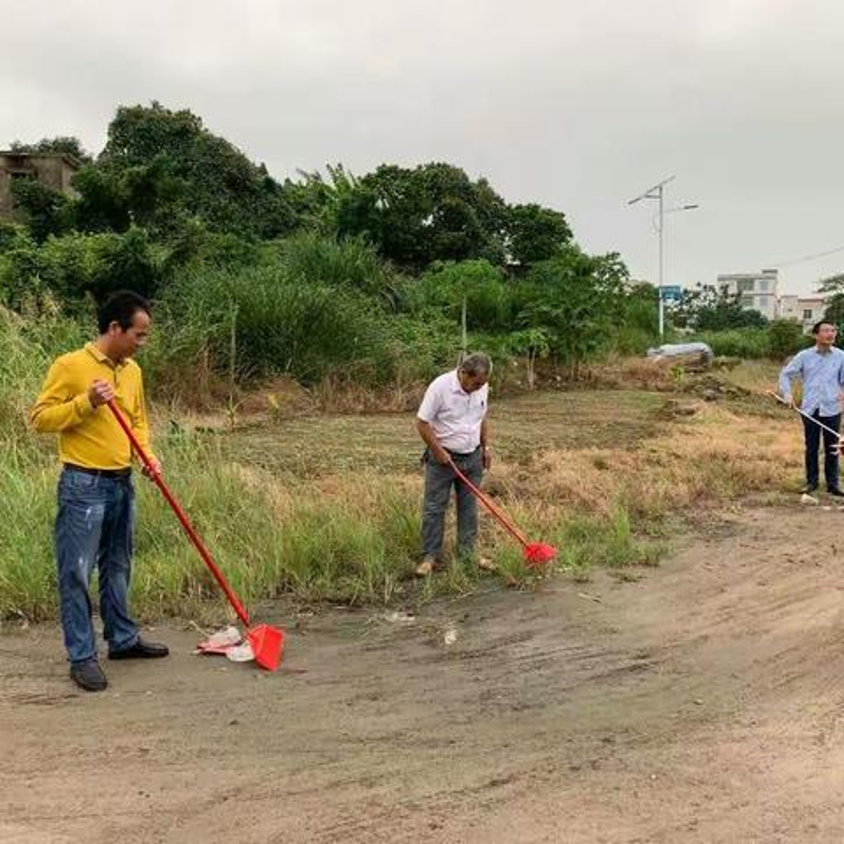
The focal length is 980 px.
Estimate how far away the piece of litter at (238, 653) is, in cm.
475.6
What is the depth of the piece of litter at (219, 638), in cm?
490.2
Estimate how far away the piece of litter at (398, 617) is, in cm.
556.6
